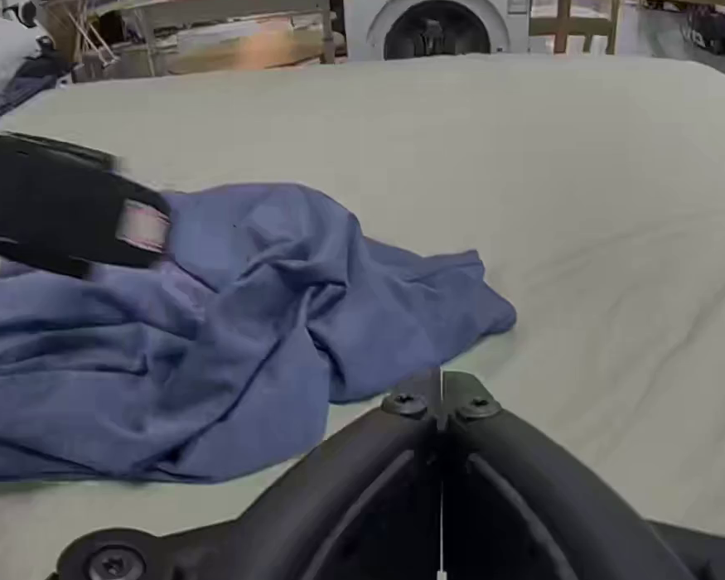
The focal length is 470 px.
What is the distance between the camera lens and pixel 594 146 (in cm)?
53.1

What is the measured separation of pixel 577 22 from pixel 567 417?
2312 mm

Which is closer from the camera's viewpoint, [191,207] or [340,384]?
[340,384]

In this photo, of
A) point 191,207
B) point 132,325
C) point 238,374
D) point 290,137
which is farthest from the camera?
point 290,137

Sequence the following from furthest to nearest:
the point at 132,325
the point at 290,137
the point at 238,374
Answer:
the point at 290,137 > the point at 132,325 > the point at 238,374

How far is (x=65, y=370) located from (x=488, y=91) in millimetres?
714

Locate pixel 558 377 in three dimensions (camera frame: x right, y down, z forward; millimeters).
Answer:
(123, 61, 286)

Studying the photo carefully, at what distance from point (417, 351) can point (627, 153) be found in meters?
0.409

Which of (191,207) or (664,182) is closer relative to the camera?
(191,207)

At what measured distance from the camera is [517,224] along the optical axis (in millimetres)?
419

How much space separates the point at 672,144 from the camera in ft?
1.685

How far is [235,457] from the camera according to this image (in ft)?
0.869

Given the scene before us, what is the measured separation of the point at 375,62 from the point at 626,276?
784 mm

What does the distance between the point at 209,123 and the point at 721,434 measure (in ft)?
2.494

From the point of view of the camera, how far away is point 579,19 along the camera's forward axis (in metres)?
1.863

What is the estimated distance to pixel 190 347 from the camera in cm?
27.1

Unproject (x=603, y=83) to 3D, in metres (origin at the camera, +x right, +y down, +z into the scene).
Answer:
(0.444, -0.368, 0.727)

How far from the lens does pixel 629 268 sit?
0.351 meters

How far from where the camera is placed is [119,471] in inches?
9.97

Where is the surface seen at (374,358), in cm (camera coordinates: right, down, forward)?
(0.7, 4.3, 29.9)

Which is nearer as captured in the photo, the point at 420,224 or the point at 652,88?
the point at 420,224

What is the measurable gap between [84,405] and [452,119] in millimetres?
573

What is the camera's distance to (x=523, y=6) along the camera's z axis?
1.167 meters
